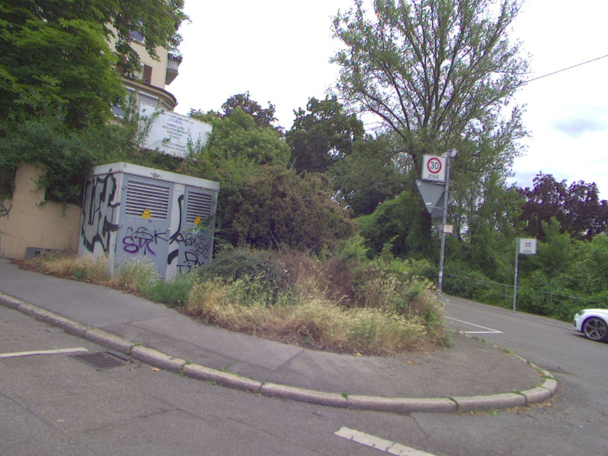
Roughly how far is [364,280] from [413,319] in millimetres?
1143

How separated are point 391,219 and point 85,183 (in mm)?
22761

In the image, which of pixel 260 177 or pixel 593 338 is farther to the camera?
pixel 593 338

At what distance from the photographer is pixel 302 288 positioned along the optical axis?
7.99 meters

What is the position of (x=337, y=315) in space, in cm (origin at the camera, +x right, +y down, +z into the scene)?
(57, 146, 757)

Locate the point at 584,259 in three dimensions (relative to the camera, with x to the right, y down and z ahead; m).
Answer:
(12.35, 1.36, 19.30)

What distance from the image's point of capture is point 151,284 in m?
8.04

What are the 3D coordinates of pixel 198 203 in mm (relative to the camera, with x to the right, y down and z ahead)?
(-2601, -577, 10756)

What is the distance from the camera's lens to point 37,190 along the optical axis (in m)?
10.1

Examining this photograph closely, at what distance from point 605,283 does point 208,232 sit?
50.4ft

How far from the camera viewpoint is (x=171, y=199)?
1024 centimetres

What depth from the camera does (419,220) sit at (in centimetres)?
2560

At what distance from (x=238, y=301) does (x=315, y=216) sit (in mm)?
3544

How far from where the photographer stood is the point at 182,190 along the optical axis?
10409 mm

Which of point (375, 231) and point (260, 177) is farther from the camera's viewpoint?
point (375, 231)

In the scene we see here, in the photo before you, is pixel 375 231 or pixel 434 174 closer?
pixel 434 174

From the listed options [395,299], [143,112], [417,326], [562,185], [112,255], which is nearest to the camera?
[417,326]

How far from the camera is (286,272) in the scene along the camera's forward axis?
8296mm

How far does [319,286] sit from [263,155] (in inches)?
238

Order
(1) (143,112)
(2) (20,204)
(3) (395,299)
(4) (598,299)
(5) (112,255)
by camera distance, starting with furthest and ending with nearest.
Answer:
(4) (598,299)
(1) (143,112)
(2) (20,204)
(5) (112,255)
(3) (395,299)

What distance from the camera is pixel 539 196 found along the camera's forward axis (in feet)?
123

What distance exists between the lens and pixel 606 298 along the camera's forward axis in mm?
16120

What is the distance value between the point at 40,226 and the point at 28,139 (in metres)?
1.94
